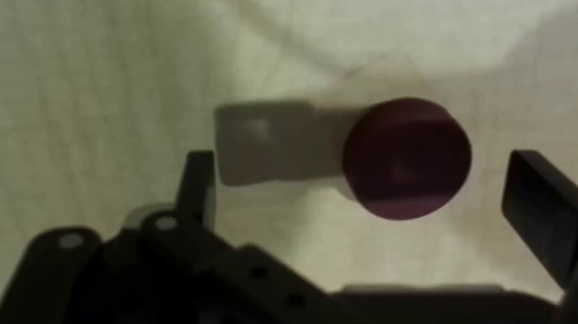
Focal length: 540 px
<question>Tell me the width of the dark reddish-brown round lid in the real world. Answer in cm.</question>
<answer>3.8 cm</answer>
